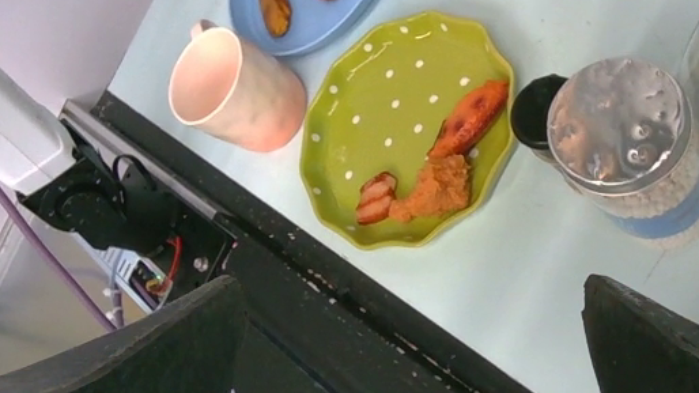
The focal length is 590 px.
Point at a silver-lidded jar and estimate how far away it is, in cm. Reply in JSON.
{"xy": [620, 133], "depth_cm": 23.8}
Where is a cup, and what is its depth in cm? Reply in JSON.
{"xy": [235, 94], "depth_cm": 46.8}
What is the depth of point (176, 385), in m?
0.105
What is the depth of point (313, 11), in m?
0.559
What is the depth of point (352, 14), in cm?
51.5
